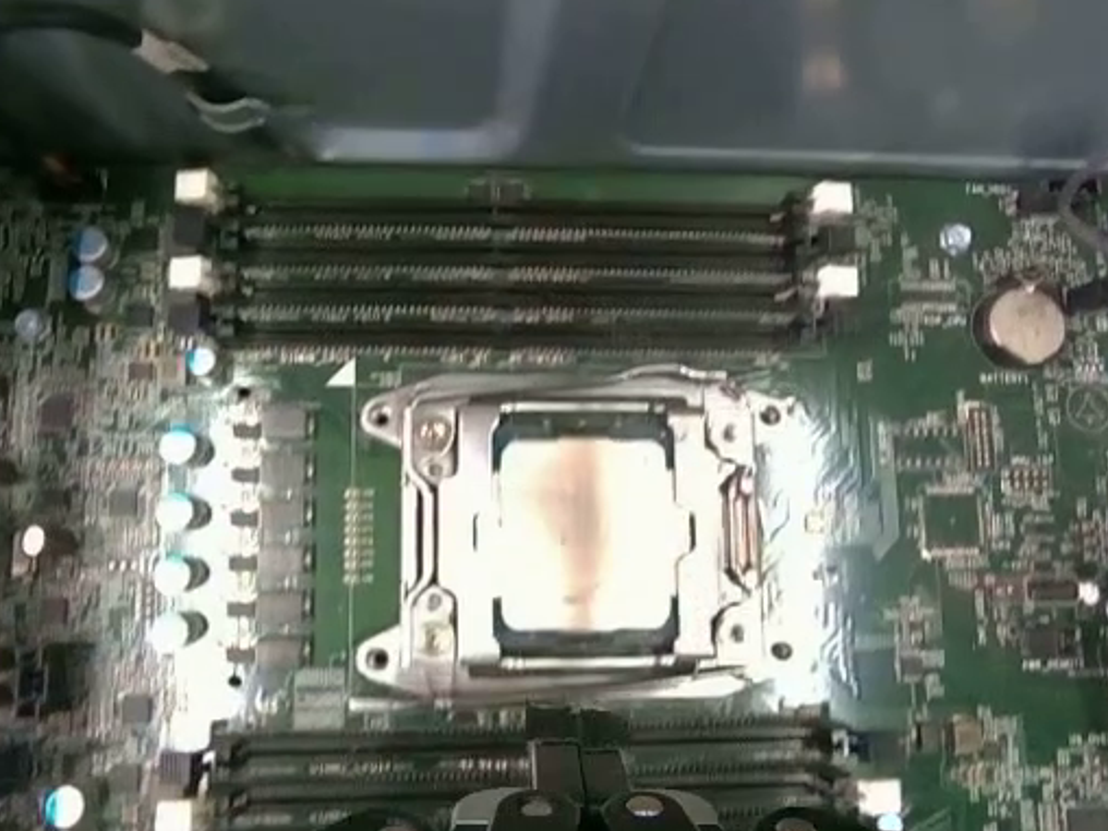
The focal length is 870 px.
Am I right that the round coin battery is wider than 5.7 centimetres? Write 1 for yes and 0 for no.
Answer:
0
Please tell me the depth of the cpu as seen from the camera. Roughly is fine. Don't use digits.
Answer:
Twenty centimetres
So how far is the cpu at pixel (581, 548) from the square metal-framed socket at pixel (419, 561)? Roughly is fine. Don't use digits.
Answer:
Four centimetres
